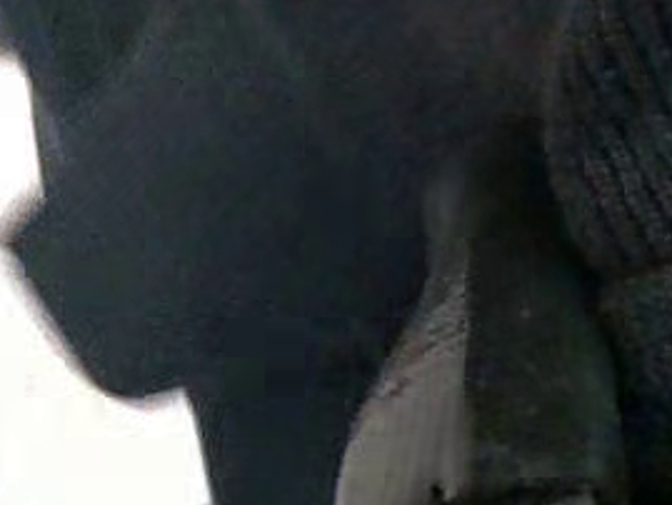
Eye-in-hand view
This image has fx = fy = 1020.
the depth at pixel (293, 111)? Roughly is fine. -> 11 cm
what depth is pixel (445, 18) at
Roughly is fine. -> 9 cm
Quick one: depth of pixel (191, 326)? Roughly is fine. -> 14 cm
Which object, pixel (568, 38) or pixel (176, 71), has more distance to the camera? -> Pixel (176, 71)
